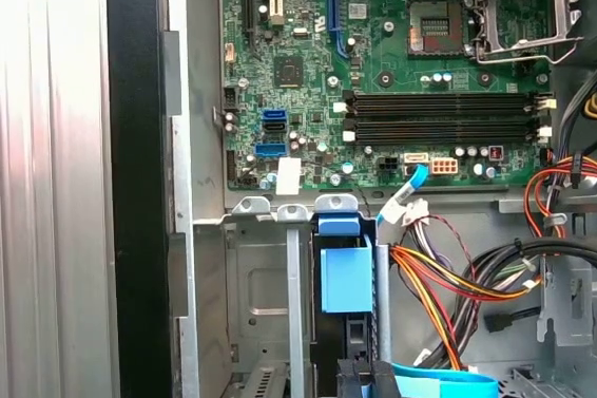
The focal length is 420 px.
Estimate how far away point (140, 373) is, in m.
0.15
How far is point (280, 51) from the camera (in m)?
0.31
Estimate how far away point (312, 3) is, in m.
0.31
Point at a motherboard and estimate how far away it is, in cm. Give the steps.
Pixel: (354, 76)
Edges: (223, 75), (548, 73)
Apparent size = √((548 − 223)² + (75 − 73)²) = 325 px
True size ≈ 24.6 cm
Depth = focal length × true size / apparent size = 420 × 24.6 / 325 = 31.8 cm
